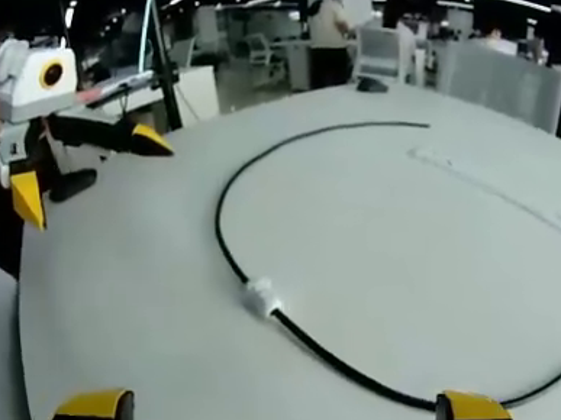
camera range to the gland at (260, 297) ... 0.23 metres
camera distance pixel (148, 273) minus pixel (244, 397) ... 0.11 metres
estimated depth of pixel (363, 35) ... 2.40 metres
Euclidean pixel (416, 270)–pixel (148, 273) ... 0.25 metres
